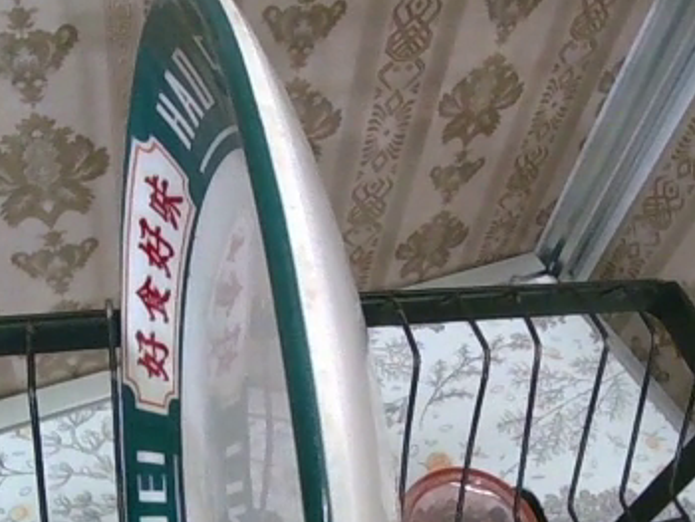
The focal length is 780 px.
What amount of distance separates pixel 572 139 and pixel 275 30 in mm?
294

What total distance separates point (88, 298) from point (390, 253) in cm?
23.1

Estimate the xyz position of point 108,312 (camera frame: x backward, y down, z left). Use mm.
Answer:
(-247, 17, 76)

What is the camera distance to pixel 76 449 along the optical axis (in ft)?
1.551

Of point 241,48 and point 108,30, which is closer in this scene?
point 241,48

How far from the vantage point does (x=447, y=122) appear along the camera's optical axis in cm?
52.8

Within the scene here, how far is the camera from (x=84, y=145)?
0.408 m

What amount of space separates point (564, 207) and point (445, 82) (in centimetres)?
21.7

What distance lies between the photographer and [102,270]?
47.5 centimetres

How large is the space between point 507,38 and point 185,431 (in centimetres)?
38.5

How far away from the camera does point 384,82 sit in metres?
0.476

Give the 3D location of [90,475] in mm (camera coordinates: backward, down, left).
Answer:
(-462, 129, 155)

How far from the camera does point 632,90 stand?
0.578m

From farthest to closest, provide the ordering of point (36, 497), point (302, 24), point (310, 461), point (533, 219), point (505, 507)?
point (533, 219)
point (36, 497)
point (302, 24)
point (505, 507)
point (310, 461)

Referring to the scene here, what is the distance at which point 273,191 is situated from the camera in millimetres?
74

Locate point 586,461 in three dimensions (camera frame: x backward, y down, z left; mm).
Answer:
(-530, 140, -166)

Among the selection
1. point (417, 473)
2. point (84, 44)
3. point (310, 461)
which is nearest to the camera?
point (310, 461)

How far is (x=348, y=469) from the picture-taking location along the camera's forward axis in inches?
2.51

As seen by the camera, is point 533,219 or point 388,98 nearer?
point 388,98

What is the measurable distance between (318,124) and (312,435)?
0.422 metres

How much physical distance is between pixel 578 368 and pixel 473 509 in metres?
0.305

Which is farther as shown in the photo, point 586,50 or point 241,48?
point 586,50

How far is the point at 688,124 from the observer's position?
1.894 ft
